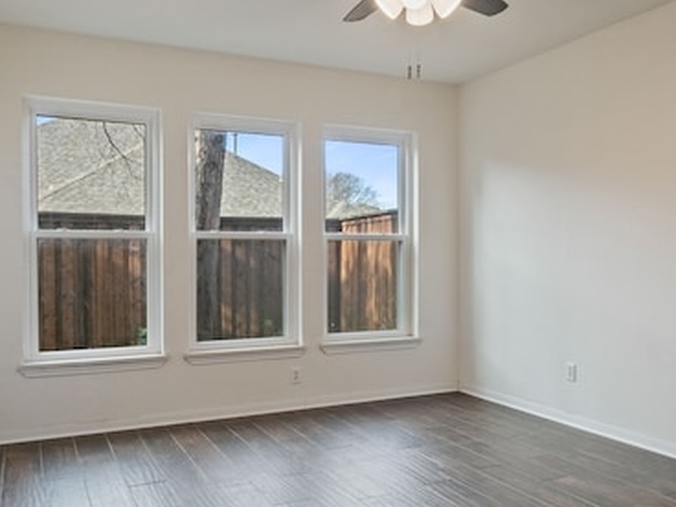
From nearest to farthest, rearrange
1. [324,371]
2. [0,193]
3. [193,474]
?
[193,474] < [0,193] < [324,371]

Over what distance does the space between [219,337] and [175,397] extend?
1.73ft

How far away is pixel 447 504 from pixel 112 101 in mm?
3290

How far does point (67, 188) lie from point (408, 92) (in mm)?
2723

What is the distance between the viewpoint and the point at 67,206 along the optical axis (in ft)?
14.7

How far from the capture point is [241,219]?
4.96m

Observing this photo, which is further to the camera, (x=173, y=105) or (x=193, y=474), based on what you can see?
(x=173, y=105)

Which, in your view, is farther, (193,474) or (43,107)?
(43,107)

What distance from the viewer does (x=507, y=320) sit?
502 cm

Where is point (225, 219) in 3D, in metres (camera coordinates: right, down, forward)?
(-0.83, -0.25, 4.91)

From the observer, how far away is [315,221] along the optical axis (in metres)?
5.09

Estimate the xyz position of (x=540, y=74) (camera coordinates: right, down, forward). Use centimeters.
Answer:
(147, -129, 469)

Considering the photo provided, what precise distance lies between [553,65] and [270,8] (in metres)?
2.04

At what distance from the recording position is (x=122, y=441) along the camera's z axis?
416cm

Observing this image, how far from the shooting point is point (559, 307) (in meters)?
4.53

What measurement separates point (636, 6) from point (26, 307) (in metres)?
4.17

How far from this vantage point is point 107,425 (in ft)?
14.4

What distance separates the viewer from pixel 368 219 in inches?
214

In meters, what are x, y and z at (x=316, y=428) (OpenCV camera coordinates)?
(-0.14, 1.18, 4.40)

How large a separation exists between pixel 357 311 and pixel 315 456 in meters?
1.70

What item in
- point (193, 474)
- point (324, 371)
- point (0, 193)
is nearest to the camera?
point (193, 474)

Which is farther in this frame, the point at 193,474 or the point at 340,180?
the point at 340,180

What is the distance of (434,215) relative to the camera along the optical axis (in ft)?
18.1
